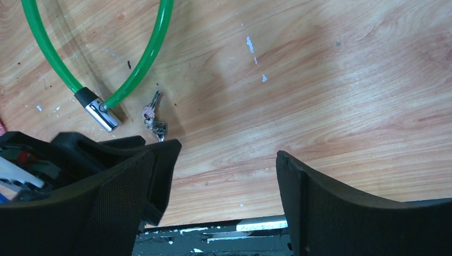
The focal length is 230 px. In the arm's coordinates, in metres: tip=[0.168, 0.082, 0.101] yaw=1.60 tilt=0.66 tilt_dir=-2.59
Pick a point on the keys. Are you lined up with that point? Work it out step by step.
Keys: pixel (153, 120)
Going straight down, the gripper lands at: (250, 120)
Error right in the picture ≈ -0.114 m
Error up in the picture ≈ -0.011 m
Picture right, in the arm's axes = (cos(yaw), sin(yaw)) = (cos(1.60), sin(1.60)) = (-0.029, 1.000)
Picture up, in the arm's axes = (-sin(yaw), cos(yaw)) = (-1.000, -0.029)
Move = error right × picture right + error up × picture up = -0.114 × (-0.029, 1.000) + (-0.011) × (-1.000, -0.029) = (0.014, -0.114) m
Goal = tip + move = (0.168, 0.082) + (0.014, -0.114) = (0.182, -0.032) m
Length of the move = √(0.014² + (-0.114)²) = 0.115 m
Lined up (within 0.02 m)? 0.115 ≥ 0.02, so no
